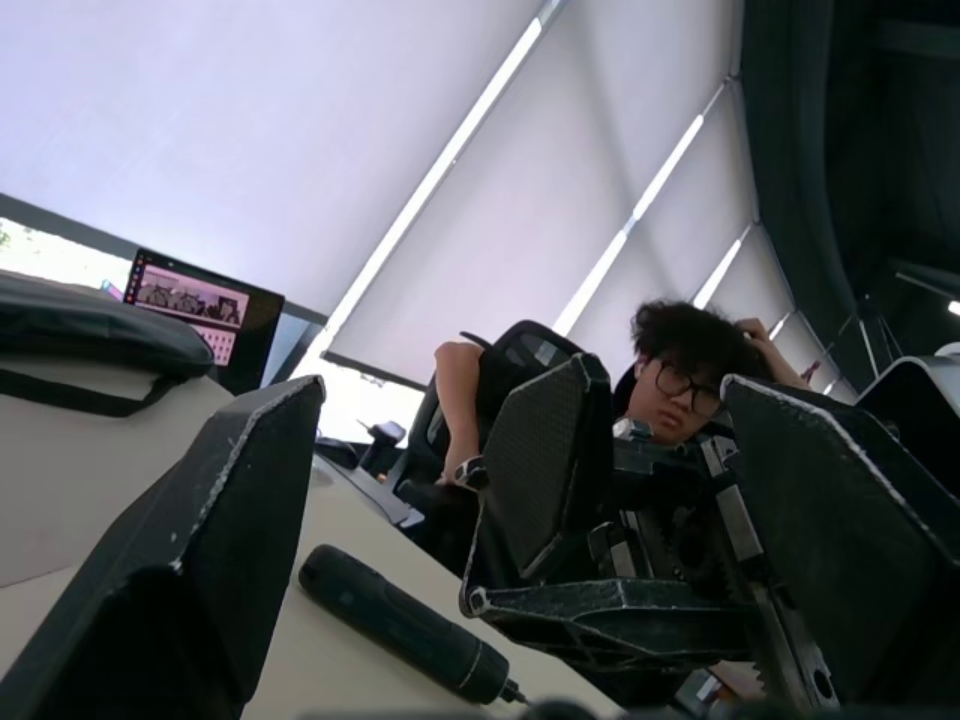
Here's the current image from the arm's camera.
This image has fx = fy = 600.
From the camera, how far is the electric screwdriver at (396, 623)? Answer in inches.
17.5
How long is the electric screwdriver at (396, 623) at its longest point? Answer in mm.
199
